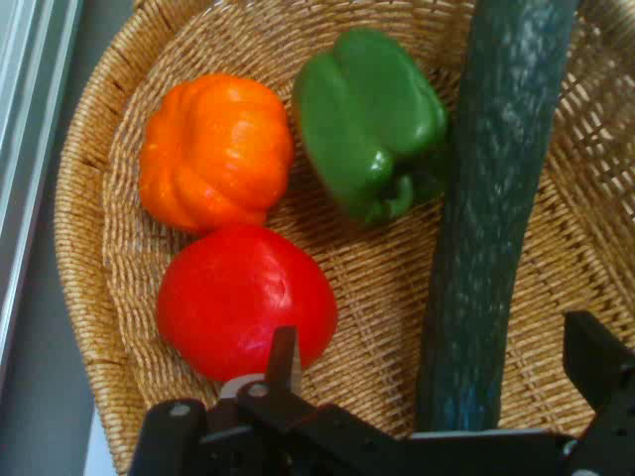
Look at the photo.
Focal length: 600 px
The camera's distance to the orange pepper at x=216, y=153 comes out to 0.27 metres.
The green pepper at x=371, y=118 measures 0.06 metres across.
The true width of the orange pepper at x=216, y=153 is 0.08 metres.
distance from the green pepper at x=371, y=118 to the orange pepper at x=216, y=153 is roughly 0.07 metres
